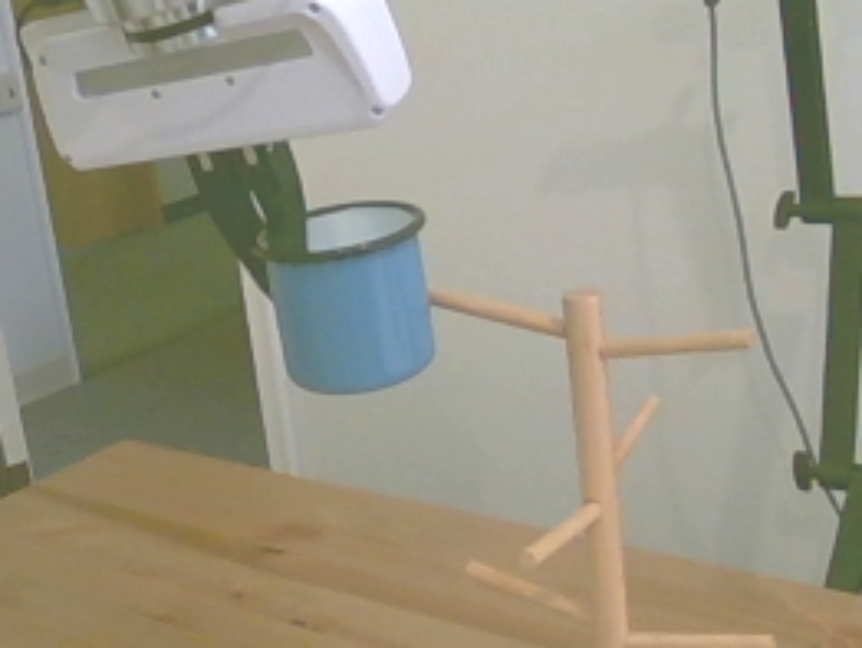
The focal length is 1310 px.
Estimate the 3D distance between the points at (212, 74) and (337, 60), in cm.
6.9
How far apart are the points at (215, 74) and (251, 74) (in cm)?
2.0
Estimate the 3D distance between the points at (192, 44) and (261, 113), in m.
0.05
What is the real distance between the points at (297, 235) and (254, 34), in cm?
11.9
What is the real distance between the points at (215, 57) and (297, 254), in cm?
11.7
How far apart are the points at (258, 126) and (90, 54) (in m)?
0.10
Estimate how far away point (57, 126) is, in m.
0.69
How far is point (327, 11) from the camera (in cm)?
57.9
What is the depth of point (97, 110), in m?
0.67
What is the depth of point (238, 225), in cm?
68.1
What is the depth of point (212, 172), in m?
0.67
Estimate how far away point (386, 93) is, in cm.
59.8
